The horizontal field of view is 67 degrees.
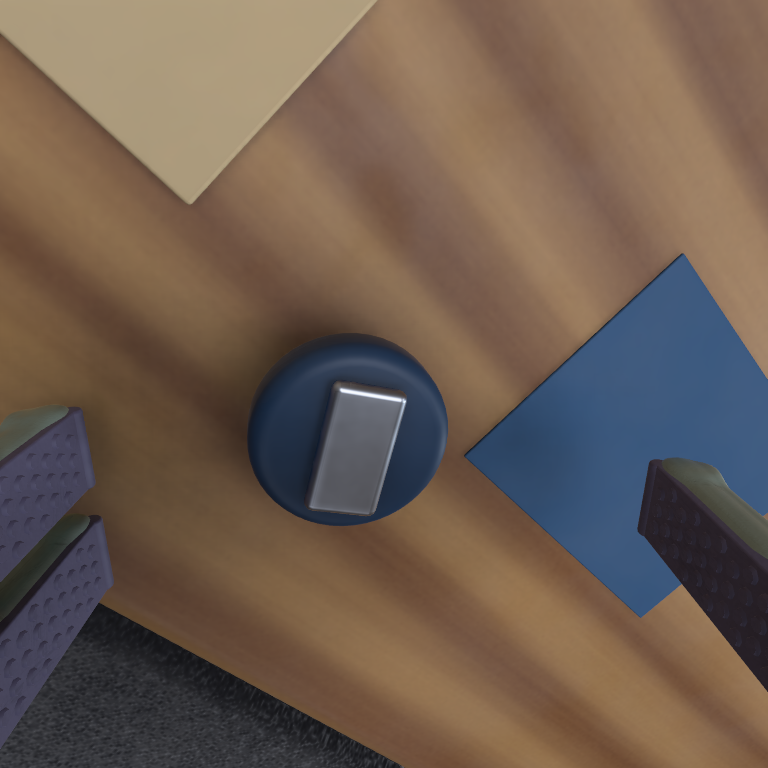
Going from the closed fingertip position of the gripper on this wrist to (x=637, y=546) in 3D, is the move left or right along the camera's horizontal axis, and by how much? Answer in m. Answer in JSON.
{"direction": "right", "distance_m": 0.085}

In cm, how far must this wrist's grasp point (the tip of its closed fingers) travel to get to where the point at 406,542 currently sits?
4.9

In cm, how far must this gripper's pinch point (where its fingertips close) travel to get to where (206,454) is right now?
4.8

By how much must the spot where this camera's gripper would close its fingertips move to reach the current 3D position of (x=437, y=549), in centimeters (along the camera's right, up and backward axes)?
(1.9, -2.5, -4.7)

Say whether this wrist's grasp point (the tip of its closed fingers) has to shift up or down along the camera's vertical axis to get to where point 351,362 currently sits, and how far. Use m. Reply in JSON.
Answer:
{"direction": "up", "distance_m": 0.029}

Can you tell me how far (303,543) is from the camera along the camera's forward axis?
0.167 meters

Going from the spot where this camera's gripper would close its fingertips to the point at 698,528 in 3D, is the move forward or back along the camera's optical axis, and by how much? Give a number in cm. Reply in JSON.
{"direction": "back", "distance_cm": 2.0}

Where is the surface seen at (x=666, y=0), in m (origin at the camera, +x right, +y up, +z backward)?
(0.063, 0.086, -0.131)

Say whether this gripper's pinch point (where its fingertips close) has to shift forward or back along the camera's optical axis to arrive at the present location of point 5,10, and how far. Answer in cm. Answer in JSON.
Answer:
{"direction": "back", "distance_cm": 2.3}

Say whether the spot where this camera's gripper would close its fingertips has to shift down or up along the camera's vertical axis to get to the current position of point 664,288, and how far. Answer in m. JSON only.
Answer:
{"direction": "up", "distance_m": 0.051}

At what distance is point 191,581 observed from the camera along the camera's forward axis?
164 millimetres

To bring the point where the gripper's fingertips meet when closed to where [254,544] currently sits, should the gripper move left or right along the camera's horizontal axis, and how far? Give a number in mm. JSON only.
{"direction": "left", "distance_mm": 34}

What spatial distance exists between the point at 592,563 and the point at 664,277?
0.308ft

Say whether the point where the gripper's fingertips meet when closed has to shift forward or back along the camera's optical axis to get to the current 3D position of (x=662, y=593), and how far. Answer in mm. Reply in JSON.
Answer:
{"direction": "forward", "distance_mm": 72}

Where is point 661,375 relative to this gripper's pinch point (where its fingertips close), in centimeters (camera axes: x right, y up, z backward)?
(8.2, 2.7, -3.8)

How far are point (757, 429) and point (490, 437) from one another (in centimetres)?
8.9

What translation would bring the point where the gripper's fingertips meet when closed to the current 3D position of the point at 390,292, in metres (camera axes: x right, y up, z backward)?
(0.004, 0.048, -0.014)

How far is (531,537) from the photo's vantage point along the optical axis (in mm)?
182

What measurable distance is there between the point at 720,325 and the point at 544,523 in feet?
0.251

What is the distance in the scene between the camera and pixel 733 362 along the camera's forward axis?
0.171 meters
